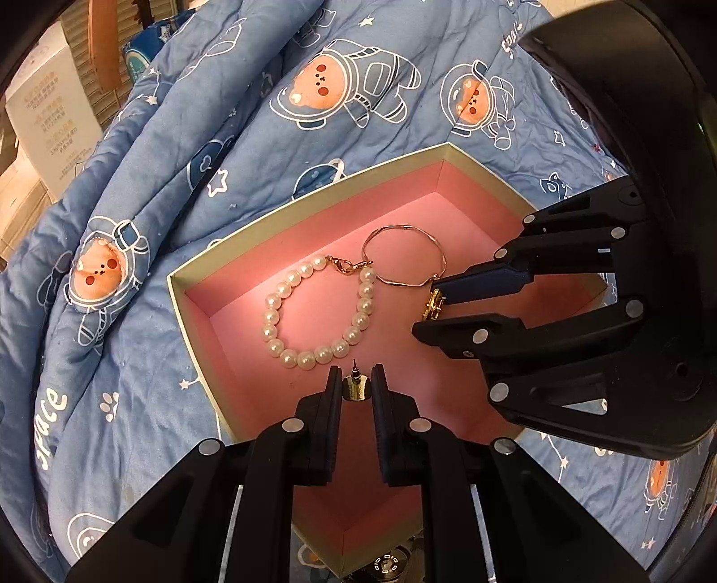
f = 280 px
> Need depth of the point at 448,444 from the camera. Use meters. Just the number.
0.069
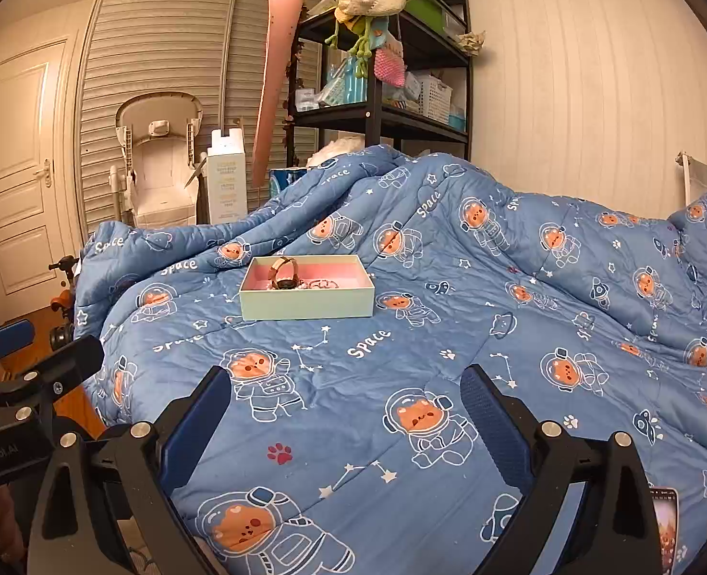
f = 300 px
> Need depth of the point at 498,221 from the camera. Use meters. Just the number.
0.570
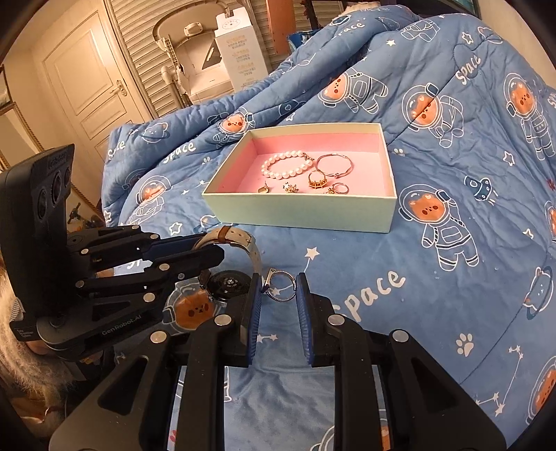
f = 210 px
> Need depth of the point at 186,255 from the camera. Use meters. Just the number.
0.137
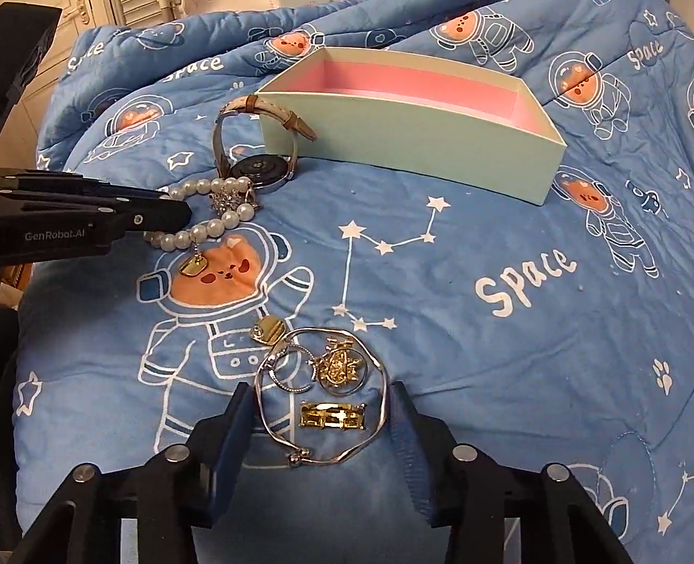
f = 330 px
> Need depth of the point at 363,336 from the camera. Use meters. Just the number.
0.130
